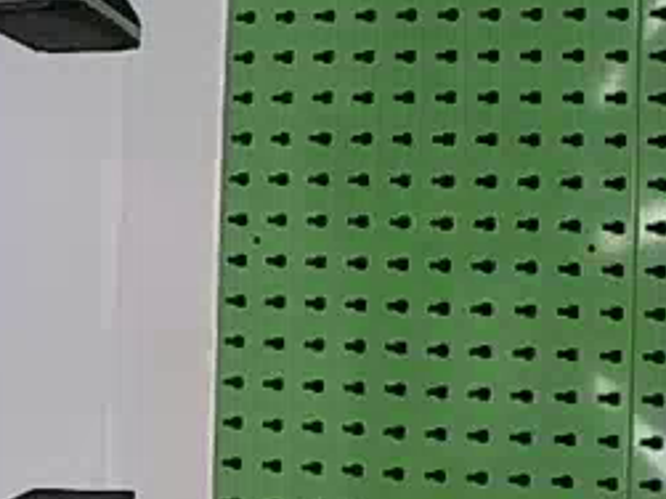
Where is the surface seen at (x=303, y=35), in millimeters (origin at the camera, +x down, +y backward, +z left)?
(-260, -720, 32)

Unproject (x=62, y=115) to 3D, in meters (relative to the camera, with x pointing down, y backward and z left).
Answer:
(-0.101, -0.472, 0.201)

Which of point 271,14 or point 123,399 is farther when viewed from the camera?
point 271,14

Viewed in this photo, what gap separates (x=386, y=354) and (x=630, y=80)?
16.94 inches

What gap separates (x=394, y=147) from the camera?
2.260 ft

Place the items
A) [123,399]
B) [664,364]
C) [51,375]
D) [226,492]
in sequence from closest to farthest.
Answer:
[51,375]
[123,399]
[664,364]
[226,492]

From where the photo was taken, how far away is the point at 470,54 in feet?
2.202

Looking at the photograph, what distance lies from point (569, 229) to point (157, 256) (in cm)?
45.2

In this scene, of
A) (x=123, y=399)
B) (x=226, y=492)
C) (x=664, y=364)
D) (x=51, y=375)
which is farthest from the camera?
(x=226, y=492)

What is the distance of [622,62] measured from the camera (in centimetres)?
63.0

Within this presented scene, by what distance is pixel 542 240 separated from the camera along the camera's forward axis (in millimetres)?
643

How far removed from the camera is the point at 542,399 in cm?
63.5

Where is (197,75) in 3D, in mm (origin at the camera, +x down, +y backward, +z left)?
(-193, -674, 146)

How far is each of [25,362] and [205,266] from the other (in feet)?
0.915

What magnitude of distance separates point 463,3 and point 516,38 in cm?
7.6

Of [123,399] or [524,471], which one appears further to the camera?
[524,471]

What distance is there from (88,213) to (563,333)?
498mm

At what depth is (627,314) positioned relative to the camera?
61.7 centimetres

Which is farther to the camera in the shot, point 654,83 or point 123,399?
point 654,83

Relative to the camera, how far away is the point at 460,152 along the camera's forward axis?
0.670 meters

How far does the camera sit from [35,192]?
0.447 meters

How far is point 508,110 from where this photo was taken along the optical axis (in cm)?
65.9

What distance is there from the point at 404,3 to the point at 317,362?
0.444m
